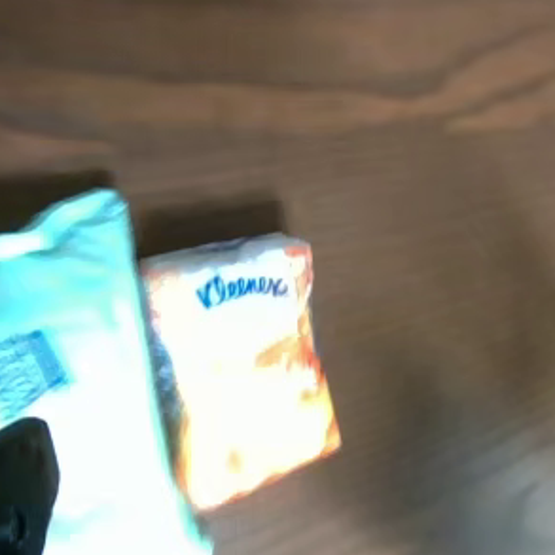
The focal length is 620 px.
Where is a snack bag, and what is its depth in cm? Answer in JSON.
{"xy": [232, 330], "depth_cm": 17.6}
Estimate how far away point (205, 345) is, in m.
0.17
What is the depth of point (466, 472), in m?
0.28
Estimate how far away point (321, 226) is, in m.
0.23
